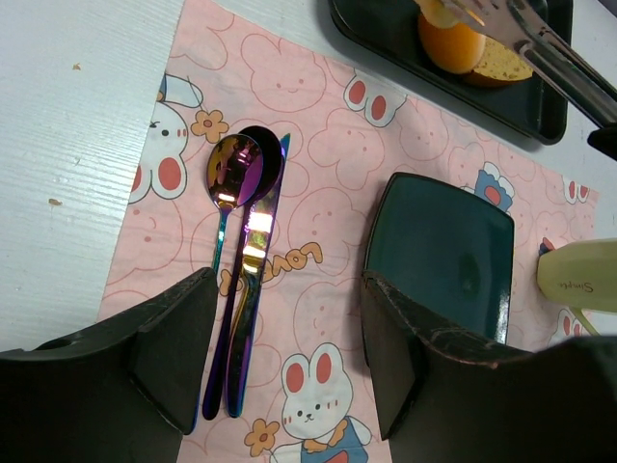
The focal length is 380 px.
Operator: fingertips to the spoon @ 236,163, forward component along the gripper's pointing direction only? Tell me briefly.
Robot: Close to 4.6 in.
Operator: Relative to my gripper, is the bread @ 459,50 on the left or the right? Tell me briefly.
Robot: That's right.
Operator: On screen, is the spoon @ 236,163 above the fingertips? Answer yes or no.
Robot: Yes.
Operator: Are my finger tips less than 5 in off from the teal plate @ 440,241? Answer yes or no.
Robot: no
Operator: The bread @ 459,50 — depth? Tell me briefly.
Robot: It's about 14.0 in away.
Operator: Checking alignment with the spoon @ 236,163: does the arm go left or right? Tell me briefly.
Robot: Easy: left.
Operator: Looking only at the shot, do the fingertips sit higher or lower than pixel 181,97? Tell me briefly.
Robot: In the shot, the fingertips appear lower than pixel 181,97.
